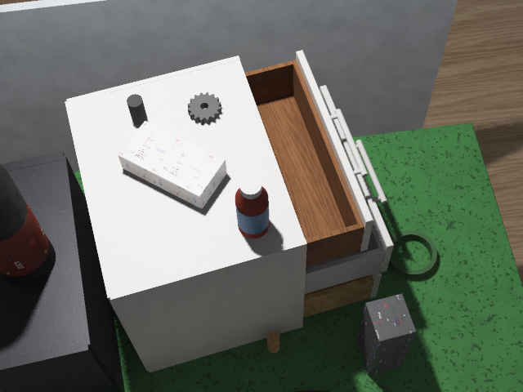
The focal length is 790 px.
the surface at (285,268) camera distance (feet): 4.0
the cylinder at (273,341) depth value (feet): 4.6
camera depth of the gear at (204,103) (feet): 4.2
the box at (385,334) depth estimate (feet): 4.2
viewer distance to the surface at (241,336) (feet): 4.7
deeper of the surface at (341,291) and the surface at (453,47): surface at (453,47)
Euclidean distance the box at (385,334) to the cylinder at (273,341) (feet): 0.7
depth reading for the surface at (359,260) (feet): 4.3
